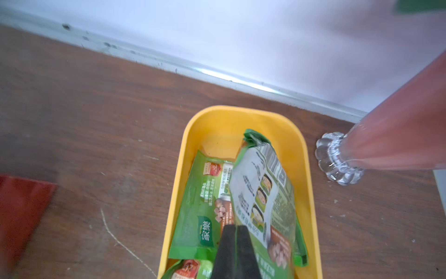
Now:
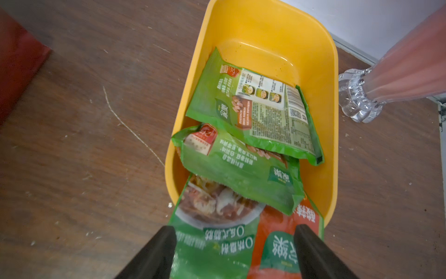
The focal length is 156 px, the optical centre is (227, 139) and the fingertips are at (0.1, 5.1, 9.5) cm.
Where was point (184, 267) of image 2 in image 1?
out of view
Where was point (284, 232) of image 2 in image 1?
out of view
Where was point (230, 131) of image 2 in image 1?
[211, 256]
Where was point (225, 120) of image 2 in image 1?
[207, 244]
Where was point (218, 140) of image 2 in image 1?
[201, 271]
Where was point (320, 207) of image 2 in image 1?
out of view
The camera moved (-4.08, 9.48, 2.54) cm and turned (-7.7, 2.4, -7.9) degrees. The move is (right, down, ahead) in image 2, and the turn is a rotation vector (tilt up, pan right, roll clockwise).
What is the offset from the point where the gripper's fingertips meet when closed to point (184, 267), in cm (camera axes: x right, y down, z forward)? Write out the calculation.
Match in image 1: out of view, so can't triangulate
Depth ≈ 10.5 cm
Right of the camera ≈ -2.9 cm
Down from the camera ≈ 8.0 cm
Offset = (right, down, depth) - fingertips = (-2.9, 8.0, 10.5) - (0.1, 5.1, 9.5) = (-3.0, 2.9, 1.0) cm
Between the fingers? no
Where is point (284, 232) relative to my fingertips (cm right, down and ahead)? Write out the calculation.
Match in image 1: out of view, so can't triangulate
Depth ≈ 12.8 cm
Right of the camera ≈ 4.7 cm
Down from the camera ≈ 7.1 cm
Offset = (right, down, depth) - fingertips = (4.7, 7.1, 12.8) - (0.1, 5.1, 9.5) = (4.6, 2.0, 3.3) cm
Between the fingers? no
